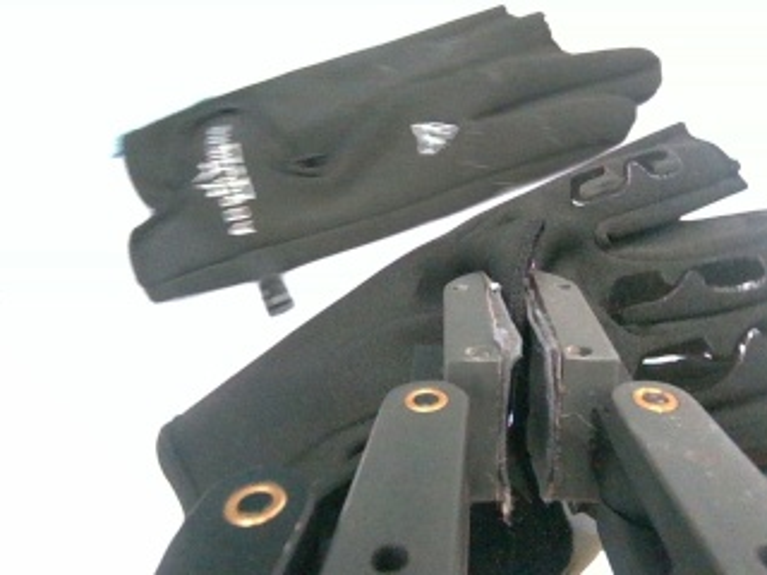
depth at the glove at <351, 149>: 7.8 inches
